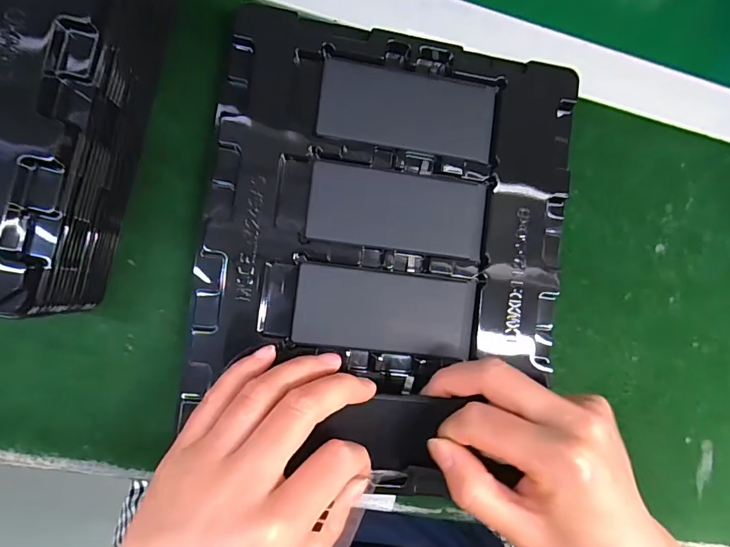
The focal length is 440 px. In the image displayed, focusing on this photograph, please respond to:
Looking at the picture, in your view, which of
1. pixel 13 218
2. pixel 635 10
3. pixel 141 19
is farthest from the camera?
pixel 635 10

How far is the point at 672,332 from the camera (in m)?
0.32

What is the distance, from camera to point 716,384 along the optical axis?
0.32 meters

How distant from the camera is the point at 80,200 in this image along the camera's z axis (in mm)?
208

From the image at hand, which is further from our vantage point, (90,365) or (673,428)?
(673,428)

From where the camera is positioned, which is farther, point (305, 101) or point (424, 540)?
point (424, 540)

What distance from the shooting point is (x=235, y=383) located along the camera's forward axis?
21.1 centimetres

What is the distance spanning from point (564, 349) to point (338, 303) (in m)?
0.16

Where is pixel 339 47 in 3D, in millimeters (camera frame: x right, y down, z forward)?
(-15, -134, 261)

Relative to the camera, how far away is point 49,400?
25.2 centimetres

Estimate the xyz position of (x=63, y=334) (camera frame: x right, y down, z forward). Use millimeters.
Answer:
(-174, 35, 253)

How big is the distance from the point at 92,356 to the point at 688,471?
1.337 ft

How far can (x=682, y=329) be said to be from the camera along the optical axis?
1.043ft

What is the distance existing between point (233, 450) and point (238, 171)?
149mm

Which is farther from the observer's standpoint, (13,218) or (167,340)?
(167,340)

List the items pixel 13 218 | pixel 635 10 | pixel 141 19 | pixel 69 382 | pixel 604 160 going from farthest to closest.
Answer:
pixel 635 10, pixel 604 160, pixel 69 382, pixel 141 19, pixel 13 218

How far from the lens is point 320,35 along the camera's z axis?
258mm

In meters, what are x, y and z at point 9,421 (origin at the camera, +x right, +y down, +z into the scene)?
(-0.200, 0.083, 0.246)

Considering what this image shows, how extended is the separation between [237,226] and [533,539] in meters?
0.21

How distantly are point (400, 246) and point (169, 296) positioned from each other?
143 mm

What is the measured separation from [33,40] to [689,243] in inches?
16.09

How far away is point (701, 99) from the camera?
0.32 m

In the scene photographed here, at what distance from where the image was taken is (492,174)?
275 mm
